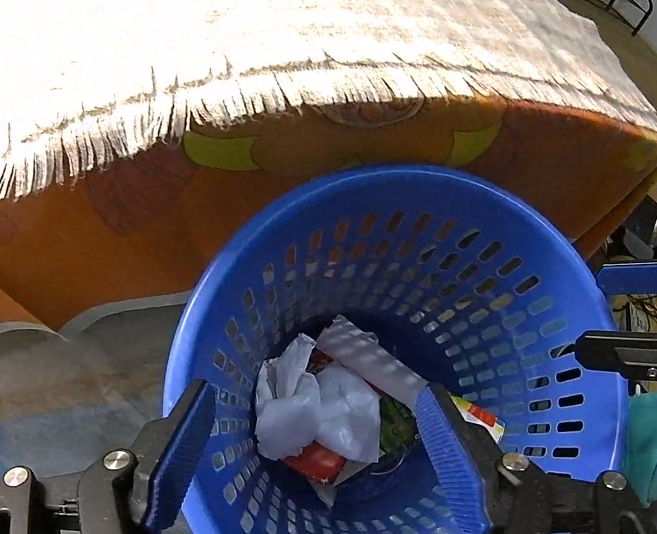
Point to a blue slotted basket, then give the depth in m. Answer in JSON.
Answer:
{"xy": [540, 248], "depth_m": 0.202}

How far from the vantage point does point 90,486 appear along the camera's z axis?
0.055 metres

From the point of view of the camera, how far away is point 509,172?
0.748 feet

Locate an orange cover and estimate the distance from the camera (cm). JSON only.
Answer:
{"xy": [83, 226], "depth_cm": 15.2}

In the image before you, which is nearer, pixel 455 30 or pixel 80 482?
pixel 80 482

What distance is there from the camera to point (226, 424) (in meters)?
0.198

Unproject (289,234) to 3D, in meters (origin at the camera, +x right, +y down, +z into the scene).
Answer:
(-0.020, -0.016, 0.185)

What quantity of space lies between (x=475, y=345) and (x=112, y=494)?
30.4 centimetres

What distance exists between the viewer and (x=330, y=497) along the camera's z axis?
0.304 metres

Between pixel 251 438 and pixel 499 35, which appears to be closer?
pixel 499 35

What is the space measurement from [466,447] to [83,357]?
0.422m

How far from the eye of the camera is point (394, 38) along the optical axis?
6.47 inches

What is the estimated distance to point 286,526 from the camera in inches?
7.72

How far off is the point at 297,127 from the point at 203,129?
3.9cm

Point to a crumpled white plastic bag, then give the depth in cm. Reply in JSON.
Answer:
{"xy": [311, 411], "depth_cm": 29.2}

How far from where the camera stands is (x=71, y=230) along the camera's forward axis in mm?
150

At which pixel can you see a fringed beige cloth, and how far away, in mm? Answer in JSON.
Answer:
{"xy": [222, 21], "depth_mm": 149}

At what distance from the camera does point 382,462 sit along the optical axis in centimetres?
33.9

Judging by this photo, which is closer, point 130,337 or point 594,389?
point 594,389

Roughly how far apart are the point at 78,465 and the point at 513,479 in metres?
0.439

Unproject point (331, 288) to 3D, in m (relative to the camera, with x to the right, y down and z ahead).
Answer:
(0.002, 0.018, 0.303)
